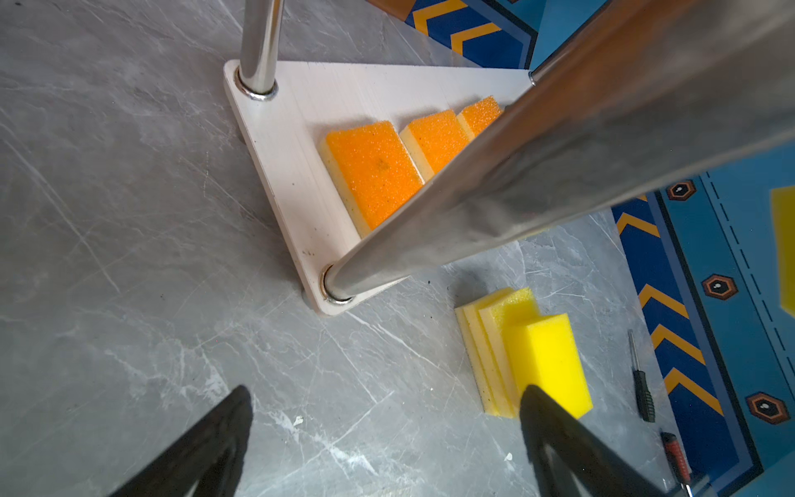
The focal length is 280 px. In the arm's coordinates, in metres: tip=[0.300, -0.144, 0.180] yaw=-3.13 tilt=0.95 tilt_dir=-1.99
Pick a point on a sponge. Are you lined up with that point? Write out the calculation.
Sponge: pixel (539, 344)
Where the gripper would land if lowered straight down: (286, 376)
Error right in the picture ≈ 0.207 m
Error up in the picture ≈ 0.025 m
Picture right, in the arm's axes = (cos(yaw), sin(yaw)) = (cos(-3.13), sin(-3.13)) = (-1.000, -0.012)
Picture up, in the arm's axes = (-sin(yaw), cos(yaw)) = (0.012, -1.000)
Move = error right * picture right + error up * picture up = 0.207 * (-1.000, -0.012) + 0.025 * (0.012, -1.000) = (-0.207, -0.027) m
New position = tip + move = (0.300, -0.144) + (-0.207, -0.027) = (0.093, -0.171) m
Length of the move = sqrt((-0.207)^2 + (-0.027)^2) = 0.209 m
Lined up (within 0.02 m)? 0.209 >= 0.02, so no
